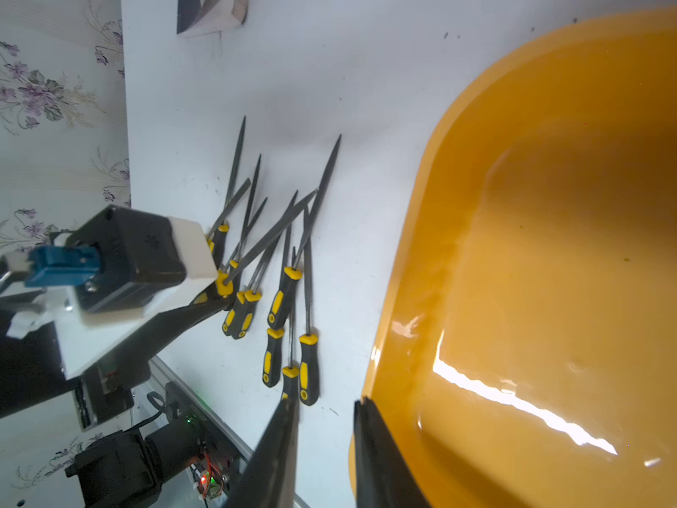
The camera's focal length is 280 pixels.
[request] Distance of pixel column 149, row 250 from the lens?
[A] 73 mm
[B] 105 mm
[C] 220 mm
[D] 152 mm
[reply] B
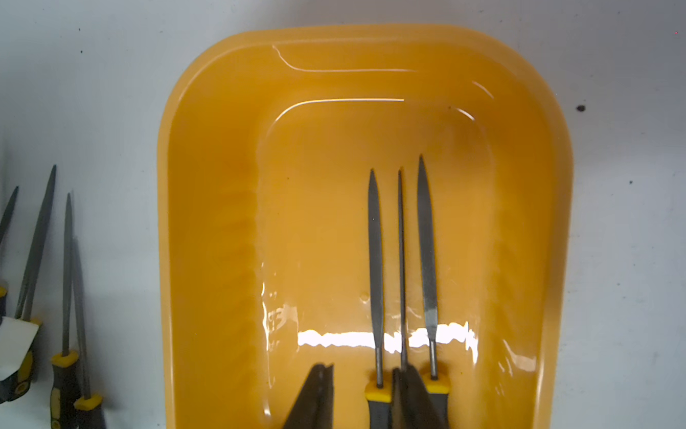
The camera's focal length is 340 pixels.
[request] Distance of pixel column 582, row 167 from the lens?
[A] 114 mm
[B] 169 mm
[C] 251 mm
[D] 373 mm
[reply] B
